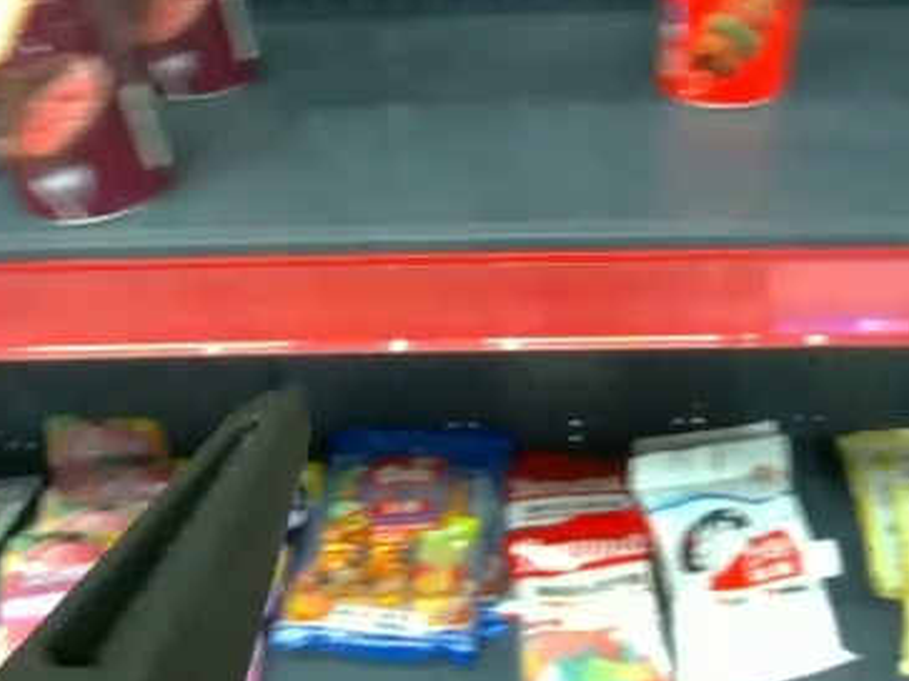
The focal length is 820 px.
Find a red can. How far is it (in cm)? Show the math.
Location: (727, 31)
Opposite edges: (659, 48), (792, 48)
Apparent size = 792 - 659 = 133 px
Physical size ≈ 6.8 cm
Distance = focal length · physical size / apparent size = 820 · 6.8 / 133 = 41.9 cm
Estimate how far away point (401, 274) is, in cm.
32.9
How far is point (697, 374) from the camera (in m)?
0.766
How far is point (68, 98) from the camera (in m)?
0.319
